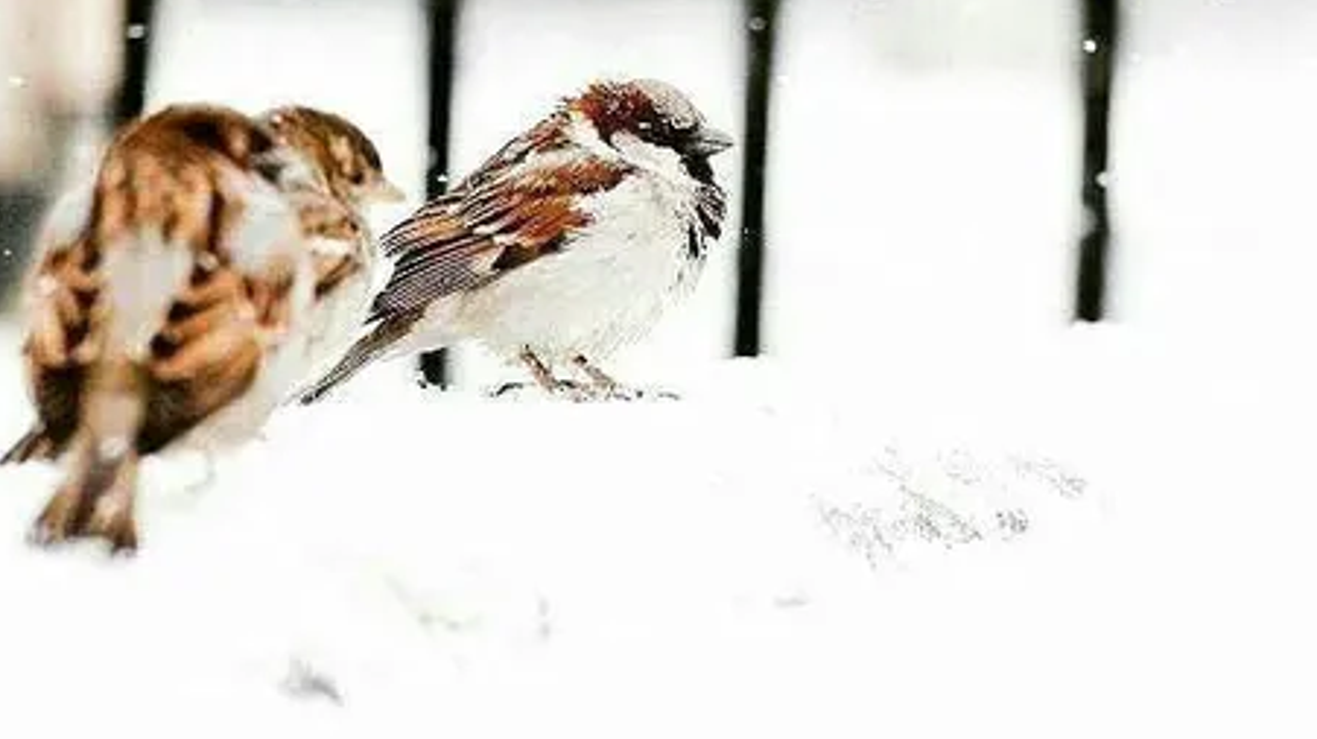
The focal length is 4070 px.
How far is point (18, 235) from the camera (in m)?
1.228
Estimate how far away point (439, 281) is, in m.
1.148
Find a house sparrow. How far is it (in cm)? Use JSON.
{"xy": [188, 293], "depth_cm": 97.9}
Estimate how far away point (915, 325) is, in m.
1.357
